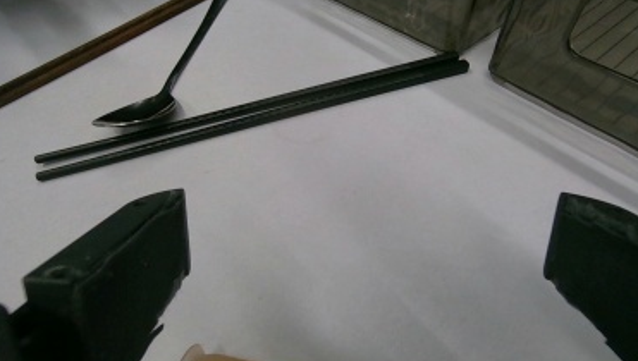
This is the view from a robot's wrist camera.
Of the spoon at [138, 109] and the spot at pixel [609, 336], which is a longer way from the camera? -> spoon at [138, 109]
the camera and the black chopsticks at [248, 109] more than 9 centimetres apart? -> yep
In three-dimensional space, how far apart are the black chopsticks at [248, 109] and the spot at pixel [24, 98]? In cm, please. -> 14.7
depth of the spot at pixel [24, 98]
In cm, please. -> 23.5
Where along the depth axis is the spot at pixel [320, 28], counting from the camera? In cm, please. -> 25.9
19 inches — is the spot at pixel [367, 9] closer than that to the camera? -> yep
